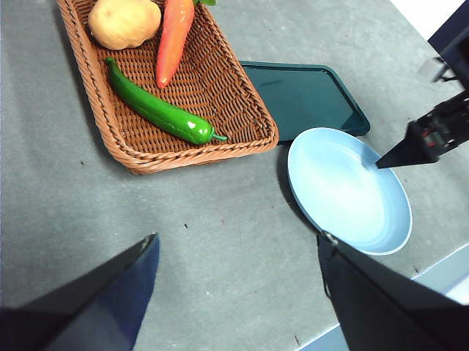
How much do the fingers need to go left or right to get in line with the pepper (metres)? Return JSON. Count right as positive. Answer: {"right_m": -0.091}
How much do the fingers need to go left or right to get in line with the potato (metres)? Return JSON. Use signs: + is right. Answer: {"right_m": -0.135}
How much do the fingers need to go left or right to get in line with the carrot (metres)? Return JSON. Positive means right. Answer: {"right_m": -0.081}
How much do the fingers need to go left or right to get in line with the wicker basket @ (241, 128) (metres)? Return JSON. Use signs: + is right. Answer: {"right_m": 0.002}
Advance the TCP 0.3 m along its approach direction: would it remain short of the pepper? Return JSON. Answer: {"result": false}
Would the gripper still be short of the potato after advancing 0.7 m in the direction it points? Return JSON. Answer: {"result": false}
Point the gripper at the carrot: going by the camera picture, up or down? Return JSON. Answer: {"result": "up"}
